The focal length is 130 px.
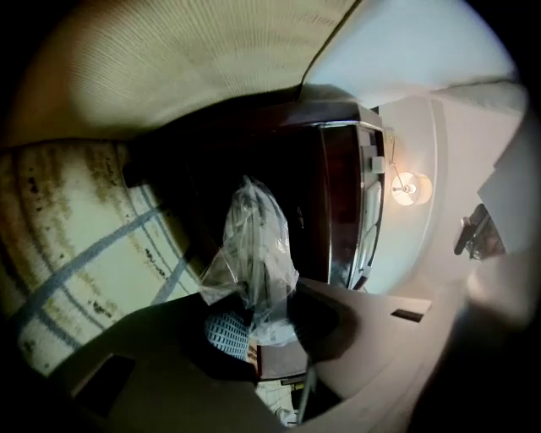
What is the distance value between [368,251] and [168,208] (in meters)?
0.467

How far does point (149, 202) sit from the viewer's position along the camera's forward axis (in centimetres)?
18.6

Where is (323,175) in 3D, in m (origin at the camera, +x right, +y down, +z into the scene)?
(0.081, -0.054, 0.172)

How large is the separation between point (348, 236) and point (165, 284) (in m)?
0.347

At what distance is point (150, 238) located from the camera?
0.570 feet

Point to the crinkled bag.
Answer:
(253,246)

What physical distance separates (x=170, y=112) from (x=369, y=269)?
1.743 feet

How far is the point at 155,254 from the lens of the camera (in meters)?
0.177

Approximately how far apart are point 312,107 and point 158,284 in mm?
358

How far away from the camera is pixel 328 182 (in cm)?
17.5

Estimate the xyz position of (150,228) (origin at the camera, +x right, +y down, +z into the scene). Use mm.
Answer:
(-206, 28, 180)

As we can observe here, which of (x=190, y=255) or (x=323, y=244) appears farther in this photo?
(x=190, y=255)

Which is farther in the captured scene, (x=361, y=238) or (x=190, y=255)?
(x=190, y=255)

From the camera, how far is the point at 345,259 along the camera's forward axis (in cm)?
23.3

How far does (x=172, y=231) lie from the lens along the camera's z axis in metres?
0.237

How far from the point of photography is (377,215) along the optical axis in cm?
24.0

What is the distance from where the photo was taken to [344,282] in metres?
0.261

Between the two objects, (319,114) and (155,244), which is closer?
(319,114)
